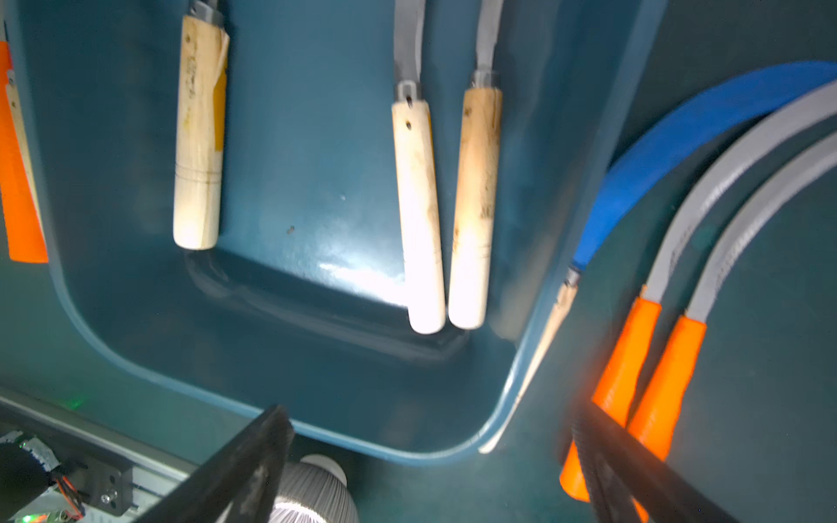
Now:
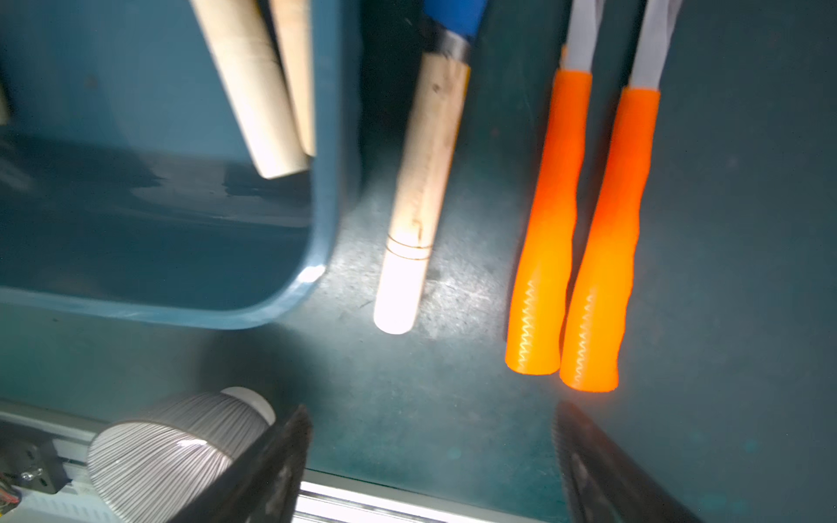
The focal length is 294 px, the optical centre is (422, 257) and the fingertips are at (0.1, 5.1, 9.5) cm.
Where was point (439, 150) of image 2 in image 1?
[546, 340]
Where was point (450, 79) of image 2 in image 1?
[566, 297]
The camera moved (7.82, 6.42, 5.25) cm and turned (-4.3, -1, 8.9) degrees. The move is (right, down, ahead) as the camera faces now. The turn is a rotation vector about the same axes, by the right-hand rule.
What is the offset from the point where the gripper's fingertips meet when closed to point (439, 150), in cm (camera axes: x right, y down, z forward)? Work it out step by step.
In image 1: (546, 340)
Lens distortion: small, but non-square pixels can throw off triangulation
Depth ≈ 12.8 cm
Right of the camera ≈ 0.7 cm
Down from the camera ≈ -4.4 cm
From the fingertips = (right, down, depth) − fingertips = (0.7, -4.4, 12.8) − (0.1, 5.1, 9.5) = (0.6, -9.5, 3.3) cm
Would the fingertips close on that exact spot? no
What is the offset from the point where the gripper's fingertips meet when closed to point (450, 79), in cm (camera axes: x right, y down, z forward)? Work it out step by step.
In image 1: (566, 297)
Lens distortion: small, but non-square pixels can throw off triangulation
Depth ≈ 12.0 cm
Right of the camera ≈ 1.1 cm
Down from the camera ≈ -6.8 cm
From the fingertips = (right, down, depth) − fingertips = (1.1, -6.8, 12.0) − (0.1, 5.1, 9.5) = (1.0, -11.9, 2.5) cm
Would the fingertips close on that exact spot? no
